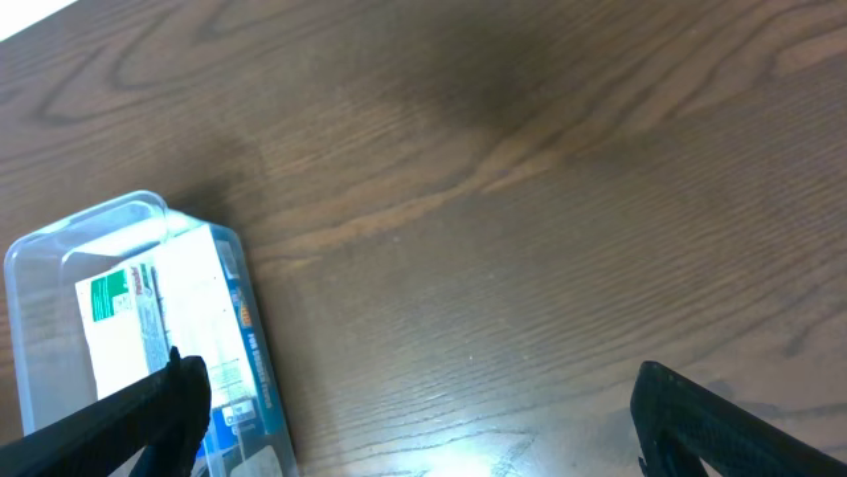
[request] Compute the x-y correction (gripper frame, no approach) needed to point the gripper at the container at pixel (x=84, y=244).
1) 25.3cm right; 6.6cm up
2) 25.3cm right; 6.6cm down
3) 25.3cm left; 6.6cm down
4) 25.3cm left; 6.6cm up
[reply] 3
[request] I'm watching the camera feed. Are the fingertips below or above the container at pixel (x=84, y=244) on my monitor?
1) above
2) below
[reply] 2
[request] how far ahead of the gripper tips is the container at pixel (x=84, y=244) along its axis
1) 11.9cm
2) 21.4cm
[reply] 2
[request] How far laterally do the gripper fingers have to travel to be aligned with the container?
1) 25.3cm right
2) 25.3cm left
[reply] 2
